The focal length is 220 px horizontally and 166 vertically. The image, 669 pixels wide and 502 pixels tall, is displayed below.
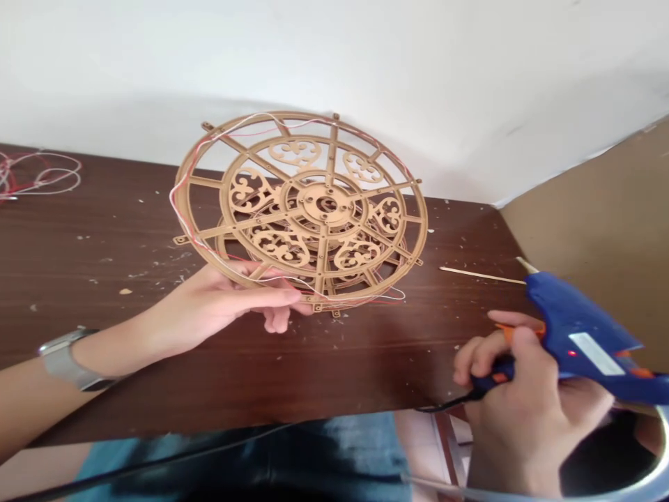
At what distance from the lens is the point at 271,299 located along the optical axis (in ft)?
0.590

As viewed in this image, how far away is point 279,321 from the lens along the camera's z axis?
193mm

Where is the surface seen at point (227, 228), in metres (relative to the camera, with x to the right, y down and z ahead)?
(-0.094, -0.026, 0.195)

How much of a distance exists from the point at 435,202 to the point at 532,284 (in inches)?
11.50

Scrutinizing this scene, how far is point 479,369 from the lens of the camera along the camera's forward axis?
177 millimetres

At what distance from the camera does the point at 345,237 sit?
0.233 metres

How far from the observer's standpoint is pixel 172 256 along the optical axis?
0.846ft

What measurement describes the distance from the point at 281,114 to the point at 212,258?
7.71 inches

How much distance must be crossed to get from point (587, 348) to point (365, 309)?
0.179 m

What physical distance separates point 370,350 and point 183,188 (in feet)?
0.928

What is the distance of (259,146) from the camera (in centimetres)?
21.6

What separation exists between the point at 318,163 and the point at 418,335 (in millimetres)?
289

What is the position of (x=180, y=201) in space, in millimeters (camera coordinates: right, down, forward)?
(-128, -54, 184)

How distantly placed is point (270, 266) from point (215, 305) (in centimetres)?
5.9

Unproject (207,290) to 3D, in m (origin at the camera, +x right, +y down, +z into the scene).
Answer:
(-0.099, 0.040, 0.170)

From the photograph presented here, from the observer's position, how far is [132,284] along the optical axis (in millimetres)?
235

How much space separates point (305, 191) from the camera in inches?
8.90

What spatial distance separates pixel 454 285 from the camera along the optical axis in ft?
1.097
